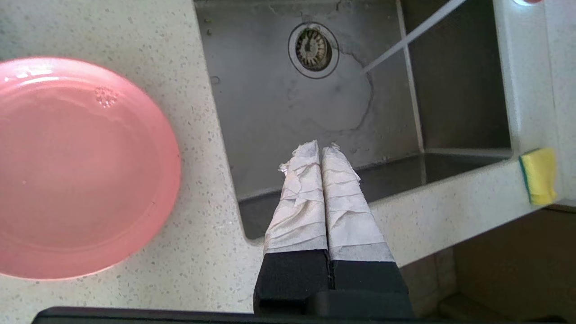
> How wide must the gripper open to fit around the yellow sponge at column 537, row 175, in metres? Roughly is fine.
0.05
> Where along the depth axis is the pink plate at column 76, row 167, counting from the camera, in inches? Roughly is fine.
11
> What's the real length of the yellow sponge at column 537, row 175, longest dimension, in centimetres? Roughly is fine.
10
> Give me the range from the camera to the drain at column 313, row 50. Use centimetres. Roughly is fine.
62
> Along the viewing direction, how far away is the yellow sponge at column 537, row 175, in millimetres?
494
